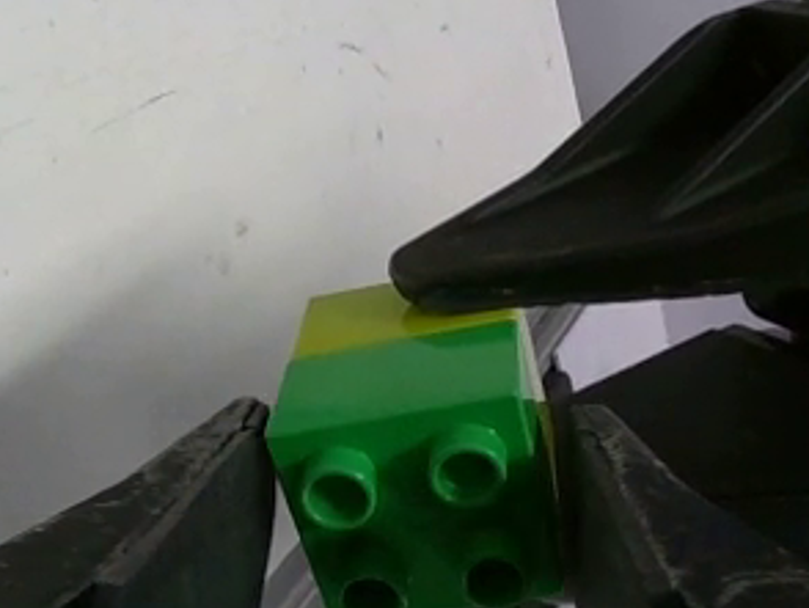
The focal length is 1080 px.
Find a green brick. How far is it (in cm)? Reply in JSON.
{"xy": [422, 515], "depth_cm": 13.5}
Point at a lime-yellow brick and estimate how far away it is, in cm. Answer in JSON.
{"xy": [400, 328], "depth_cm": 15.1}
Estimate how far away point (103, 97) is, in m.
0.30
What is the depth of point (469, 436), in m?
0.13
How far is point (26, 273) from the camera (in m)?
0.28
